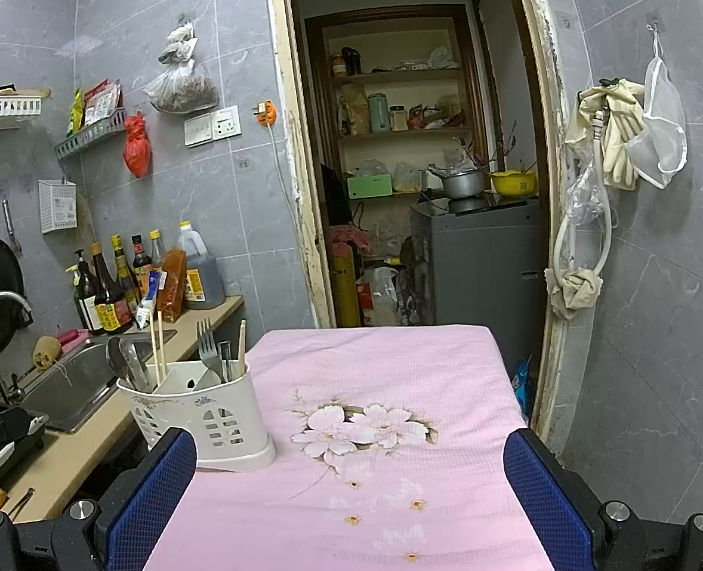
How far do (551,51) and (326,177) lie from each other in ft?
4.65

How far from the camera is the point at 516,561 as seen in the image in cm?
23.0

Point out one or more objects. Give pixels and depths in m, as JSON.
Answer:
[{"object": "open doorway", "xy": [402, 163], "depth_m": 2.169}]

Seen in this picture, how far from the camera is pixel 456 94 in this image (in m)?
2.00

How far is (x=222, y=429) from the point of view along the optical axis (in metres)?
0.38

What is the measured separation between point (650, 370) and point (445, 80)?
6.533ft

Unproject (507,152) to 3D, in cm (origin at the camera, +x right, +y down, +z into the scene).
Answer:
(80.3, -70.8, 170.3)

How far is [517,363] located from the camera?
1.44 meters

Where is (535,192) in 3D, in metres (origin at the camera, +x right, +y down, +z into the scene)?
(0.746, -0.396, 1.336)

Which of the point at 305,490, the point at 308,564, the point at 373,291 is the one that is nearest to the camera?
the point at 308,564

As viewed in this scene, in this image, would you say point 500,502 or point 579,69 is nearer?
point 500,502

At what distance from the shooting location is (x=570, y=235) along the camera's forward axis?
32.77 inches

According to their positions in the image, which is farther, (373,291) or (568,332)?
(373,291)

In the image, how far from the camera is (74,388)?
75.8 cm

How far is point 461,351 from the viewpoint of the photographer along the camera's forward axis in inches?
24.15

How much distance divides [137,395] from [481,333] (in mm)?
590

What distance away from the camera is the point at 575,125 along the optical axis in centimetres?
73.4

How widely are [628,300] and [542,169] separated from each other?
446mm
